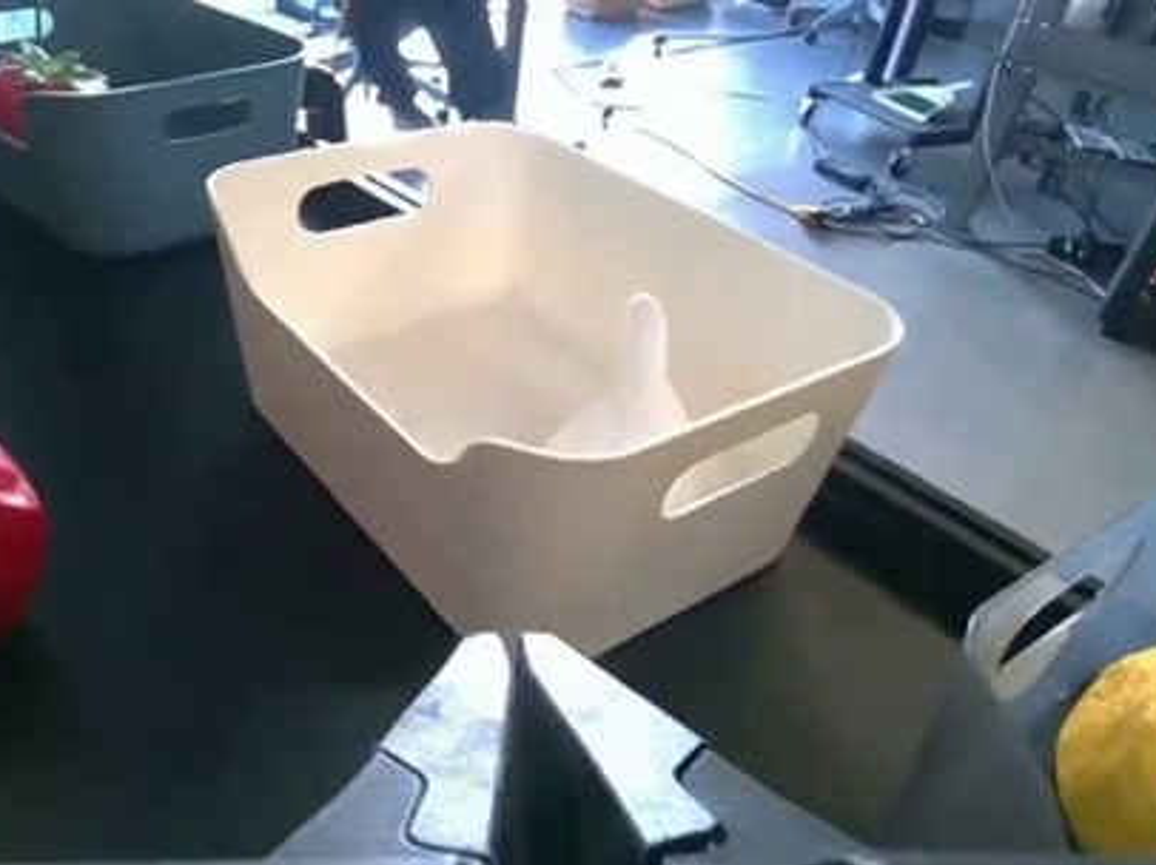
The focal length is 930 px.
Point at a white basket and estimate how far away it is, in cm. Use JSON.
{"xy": [550, 359], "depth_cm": 37.8}
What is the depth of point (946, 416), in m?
1.901
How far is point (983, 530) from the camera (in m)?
0.291
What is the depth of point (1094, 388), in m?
2.026
